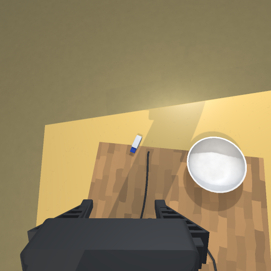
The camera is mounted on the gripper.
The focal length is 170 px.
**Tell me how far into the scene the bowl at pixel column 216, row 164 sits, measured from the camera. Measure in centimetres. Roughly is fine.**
About 37 cm.

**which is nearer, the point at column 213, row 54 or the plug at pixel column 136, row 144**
The plug at pixel column 136, row 144.

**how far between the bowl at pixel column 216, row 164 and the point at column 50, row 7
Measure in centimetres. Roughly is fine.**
About 251 cm.

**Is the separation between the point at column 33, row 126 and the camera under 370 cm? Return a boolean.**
True

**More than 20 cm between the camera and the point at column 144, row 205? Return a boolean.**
True

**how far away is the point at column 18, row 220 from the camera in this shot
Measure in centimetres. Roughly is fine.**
About 129 cm.

